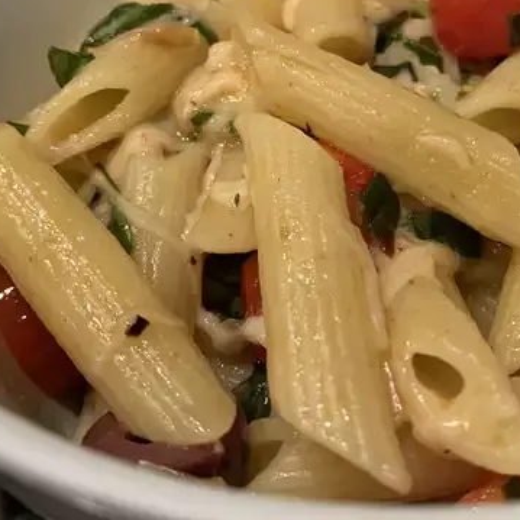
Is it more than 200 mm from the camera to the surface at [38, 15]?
Yes.
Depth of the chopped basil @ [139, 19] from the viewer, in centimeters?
27 cm.
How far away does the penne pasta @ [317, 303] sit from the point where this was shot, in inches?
9 in.
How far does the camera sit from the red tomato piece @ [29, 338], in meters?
0.24 m.
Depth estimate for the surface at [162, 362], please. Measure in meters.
0.22 m.
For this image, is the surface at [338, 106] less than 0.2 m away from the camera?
No.
